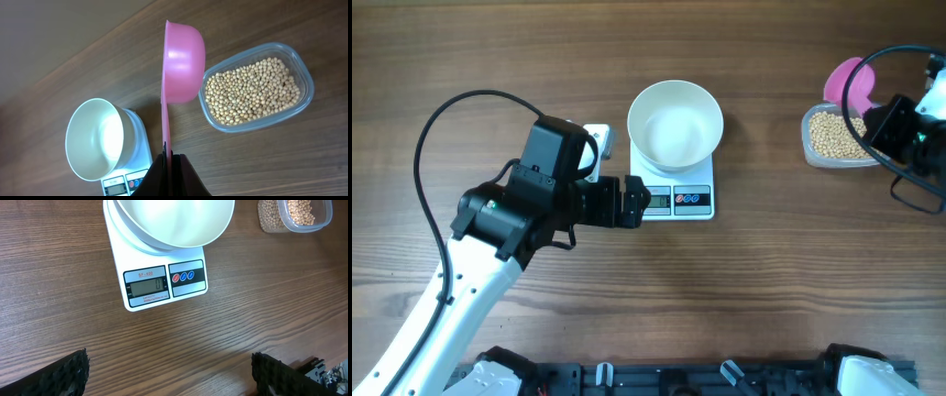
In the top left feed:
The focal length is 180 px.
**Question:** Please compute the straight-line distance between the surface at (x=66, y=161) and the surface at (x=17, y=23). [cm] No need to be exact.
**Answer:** About 40 centimeters apart.

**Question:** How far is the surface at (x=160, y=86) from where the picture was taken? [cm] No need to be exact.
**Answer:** 44 centimeters, roughly.

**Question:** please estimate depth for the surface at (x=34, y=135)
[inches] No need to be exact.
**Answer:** Depth: 25 inches.

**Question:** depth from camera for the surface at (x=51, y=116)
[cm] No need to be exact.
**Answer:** Maybe 61 centimeters.

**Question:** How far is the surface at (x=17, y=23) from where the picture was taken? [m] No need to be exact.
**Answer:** Approximately 0.45 meters.

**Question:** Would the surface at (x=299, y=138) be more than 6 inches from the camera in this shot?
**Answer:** Yes.

